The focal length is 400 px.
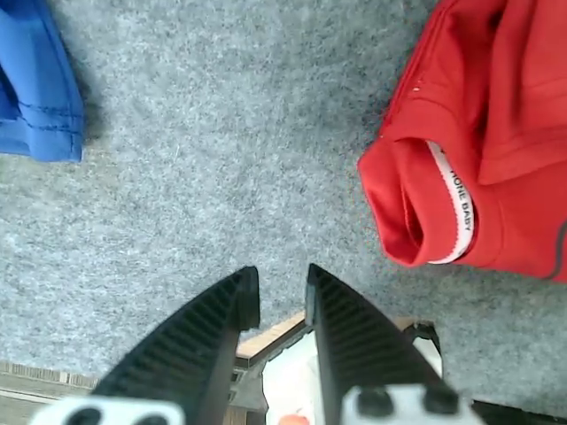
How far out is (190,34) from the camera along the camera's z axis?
120 mm

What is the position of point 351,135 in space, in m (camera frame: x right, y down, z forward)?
(0.026, -0.026, 0.143)

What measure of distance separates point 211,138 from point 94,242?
2.48 inches

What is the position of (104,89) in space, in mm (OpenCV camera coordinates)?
(-53, -37, 126)

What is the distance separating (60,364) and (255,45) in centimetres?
16.8

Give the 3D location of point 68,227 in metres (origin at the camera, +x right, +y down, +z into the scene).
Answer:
(-0.078, 0.007, 0.151)

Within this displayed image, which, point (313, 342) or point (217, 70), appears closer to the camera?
point (217, 70)

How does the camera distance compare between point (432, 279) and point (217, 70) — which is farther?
point (432, 279)

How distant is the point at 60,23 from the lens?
11.4cm

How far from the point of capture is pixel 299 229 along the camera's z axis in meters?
0.162

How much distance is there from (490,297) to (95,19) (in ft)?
0.648

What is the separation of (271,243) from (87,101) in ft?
0.274

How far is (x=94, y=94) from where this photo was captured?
0.414 ft

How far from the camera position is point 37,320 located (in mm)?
174

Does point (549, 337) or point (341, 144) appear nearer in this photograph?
point (341, 144)

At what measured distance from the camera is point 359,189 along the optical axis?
0.507ft

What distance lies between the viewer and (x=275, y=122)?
13.7cm

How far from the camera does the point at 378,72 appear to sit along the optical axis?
132 mm

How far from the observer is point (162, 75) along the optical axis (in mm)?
125

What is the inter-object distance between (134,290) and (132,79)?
8.9 cm

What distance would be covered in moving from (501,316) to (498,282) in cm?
2.6
